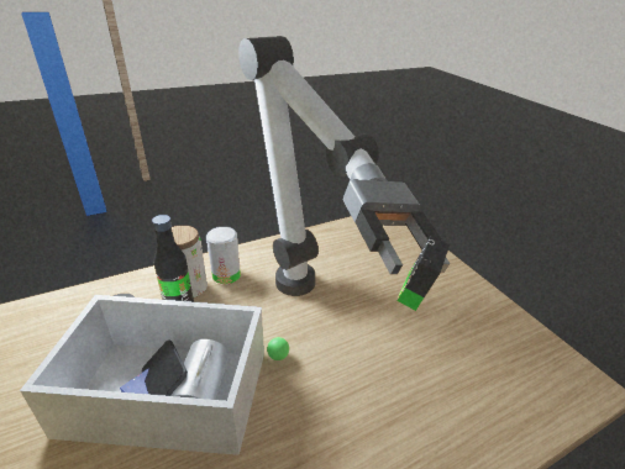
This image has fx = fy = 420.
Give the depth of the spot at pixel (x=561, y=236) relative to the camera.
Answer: About 2.460 metres.
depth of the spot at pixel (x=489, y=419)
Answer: About 0.707 metres.
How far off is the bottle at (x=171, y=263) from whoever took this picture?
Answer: About 0.811 metres.
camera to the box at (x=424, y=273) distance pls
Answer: About 0.567 metres.
